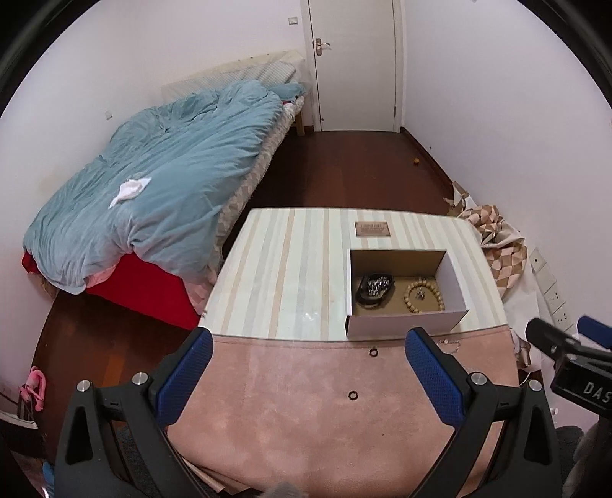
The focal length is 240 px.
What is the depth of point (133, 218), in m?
0.383
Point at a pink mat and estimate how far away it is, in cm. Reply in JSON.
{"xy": [306, 402], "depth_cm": 28.4}
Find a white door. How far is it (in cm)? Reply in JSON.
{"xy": [356, 65], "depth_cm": 164.3}
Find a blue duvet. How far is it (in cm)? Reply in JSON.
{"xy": [153, 184], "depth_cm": 43.6}
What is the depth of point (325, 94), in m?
1.918
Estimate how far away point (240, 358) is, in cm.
33.5
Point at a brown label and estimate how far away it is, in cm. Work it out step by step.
Pixel: (372, 229)
Endpoints: (355, 229), (388, 228)
Span in pixels = sqrt((388 - 355)^2 + (229 - 228)^2) = 33 px
Actual span: about 7.4 cm
Distance = focal length * actual span / span in pixels = 240 * 7.4 / 33 = 53.8 cm
